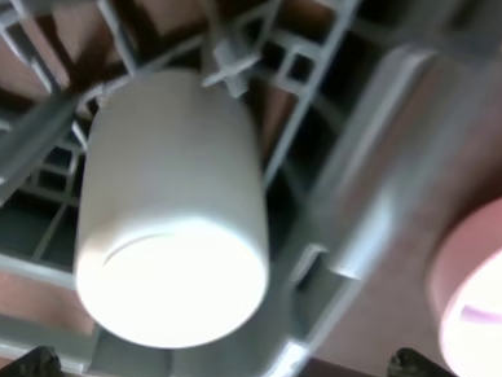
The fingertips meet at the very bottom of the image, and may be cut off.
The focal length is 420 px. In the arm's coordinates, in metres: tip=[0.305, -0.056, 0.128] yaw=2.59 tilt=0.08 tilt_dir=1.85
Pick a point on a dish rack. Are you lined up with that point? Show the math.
Dish rack: at (378, 75)
Going straight down, the gripper lands at: (210, 288)
Error right in the picture ≈ 0.055 m
Error up in the picture ≈ 0.053 m
Picture right, in the arm's axes = (cos(yaw), sin(yaw)) = (cos(2.59), sin(2.59)) = (-0.852, 0.524)
Picture up, in the arm's axes = (-sin(yaw), cos(yaw)) = (-0.524, -0.852)
Move = error right × picture right + error up × picture up = 0.055 × (-0.852, 0.524) + 0.053 × (-0.524, -0.852) = (-0.075, -0.016) m
New position = tip + move = (0.305, -0.056) + (-0.075, -0.016) = (0.230, -0.072) m
Length of the move = √((-0.075)² + (-0.016)²) = 0.077 m
Lined up (within 0.02 m)? 0.077 ≥ 0.02, so no
